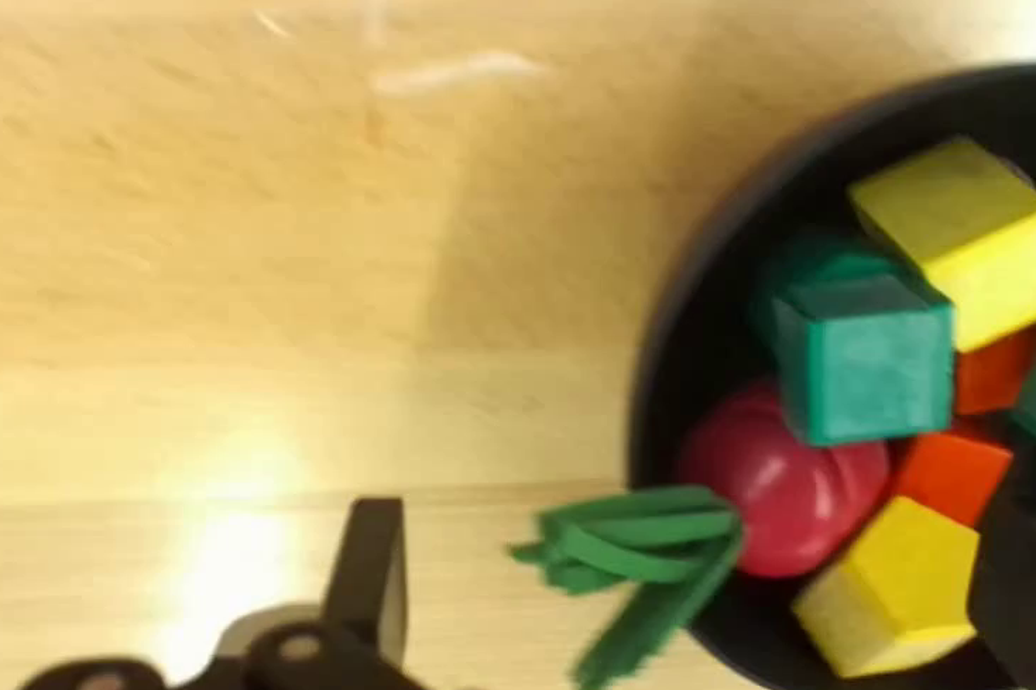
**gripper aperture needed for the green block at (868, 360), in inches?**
Somewhere near 1.6 inches.

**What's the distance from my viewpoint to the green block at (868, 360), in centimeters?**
About 24.0 centimeters from the camera.

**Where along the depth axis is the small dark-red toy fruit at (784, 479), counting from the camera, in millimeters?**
Somewhere near 268 millimeters.

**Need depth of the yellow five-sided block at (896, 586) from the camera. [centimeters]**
About 27.3 centimeters from the camera.

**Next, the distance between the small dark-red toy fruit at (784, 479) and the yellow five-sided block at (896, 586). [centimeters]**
My estimate is 4.2 centimeters.

